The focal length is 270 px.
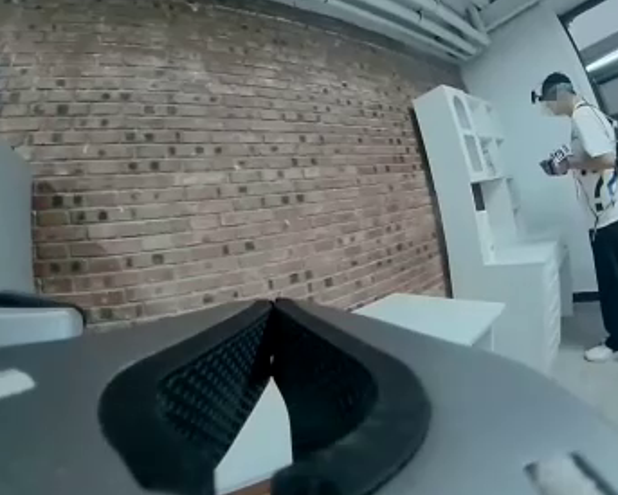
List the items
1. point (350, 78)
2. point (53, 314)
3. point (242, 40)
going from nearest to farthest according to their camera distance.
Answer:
point (53, 314), point (242, 40), point (350, 78)

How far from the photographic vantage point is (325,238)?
1.304 metres

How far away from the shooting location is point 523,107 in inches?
76.87

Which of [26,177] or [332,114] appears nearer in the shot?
[26,177]

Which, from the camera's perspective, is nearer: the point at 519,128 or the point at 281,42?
the point at 281,42

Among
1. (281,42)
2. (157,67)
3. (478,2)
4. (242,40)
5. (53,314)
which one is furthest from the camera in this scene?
(478,2)

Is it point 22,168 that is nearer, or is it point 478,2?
point 22,168

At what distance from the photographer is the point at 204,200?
0.997 metres

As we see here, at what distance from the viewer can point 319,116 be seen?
4.265 feet

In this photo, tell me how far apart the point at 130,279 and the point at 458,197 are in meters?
1.756

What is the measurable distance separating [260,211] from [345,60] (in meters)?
1.138

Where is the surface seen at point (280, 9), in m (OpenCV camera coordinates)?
(-0.137, -1.368, 1.178)

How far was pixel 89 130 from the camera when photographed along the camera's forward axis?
2.427 feet

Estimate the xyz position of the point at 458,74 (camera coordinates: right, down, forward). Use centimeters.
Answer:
(163.0, -167.5, 228.9)

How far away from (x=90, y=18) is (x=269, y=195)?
1.151m

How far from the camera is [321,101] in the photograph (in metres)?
1.310

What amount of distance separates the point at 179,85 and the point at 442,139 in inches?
61.39

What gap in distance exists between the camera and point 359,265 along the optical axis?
141.8 cm

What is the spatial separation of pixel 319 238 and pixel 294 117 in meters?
0.601

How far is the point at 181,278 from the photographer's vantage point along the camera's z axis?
0.961 metres

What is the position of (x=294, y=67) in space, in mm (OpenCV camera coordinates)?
(-58, -942, 1221)

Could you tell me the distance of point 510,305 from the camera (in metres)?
1.465

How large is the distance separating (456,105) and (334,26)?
0.998 metres
